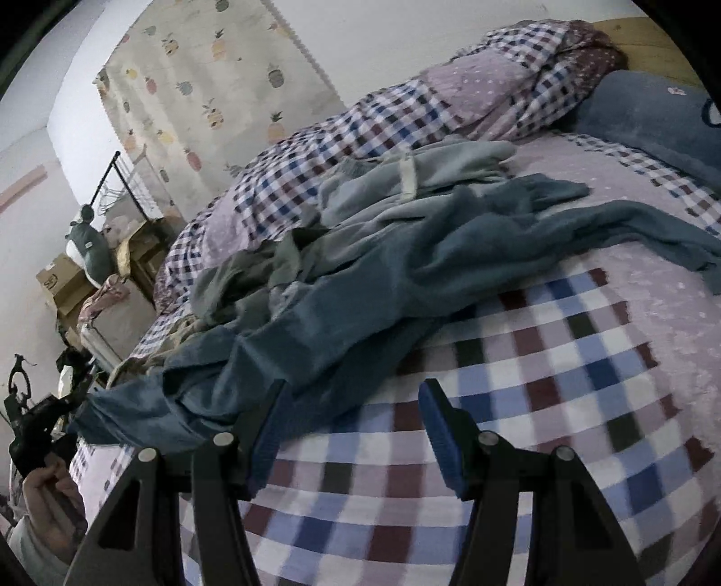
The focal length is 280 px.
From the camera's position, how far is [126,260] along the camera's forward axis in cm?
110.7

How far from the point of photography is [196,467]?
0.058 metres

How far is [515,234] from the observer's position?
0.594 ft

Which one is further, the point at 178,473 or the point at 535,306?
the point at 535,306

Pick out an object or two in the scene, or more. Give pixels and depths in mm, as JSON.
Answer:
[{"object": "checked bedspread", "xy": [540, 383], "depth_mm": 159}]

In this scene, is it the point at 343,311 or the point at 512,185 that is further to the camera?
the point at 512,185

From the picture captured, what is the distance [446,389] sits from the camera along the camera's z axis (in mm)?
193

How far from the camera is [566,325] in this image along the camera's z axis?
0.582 ft

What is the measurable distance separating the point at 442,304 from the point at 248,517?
0.219 metres

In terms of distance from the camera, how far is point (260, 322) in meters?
0.301

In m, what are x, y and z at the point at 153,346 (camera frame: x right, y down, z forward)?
(-0.647, 0.110, 0.711)

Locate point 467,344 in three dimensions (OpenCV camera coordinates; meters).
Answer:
(0.091, 0.026, 0.213)

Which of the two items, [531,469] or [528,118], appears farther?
[528,118]

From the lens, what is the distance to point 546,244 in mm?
193

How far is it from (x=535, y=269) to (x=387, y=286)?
0.136 m

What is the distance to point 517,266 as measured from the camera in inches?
7.91

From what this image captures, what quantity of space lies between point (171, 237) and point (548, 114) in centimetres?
186.9

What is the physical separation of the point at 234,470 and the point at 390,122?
2.312ft
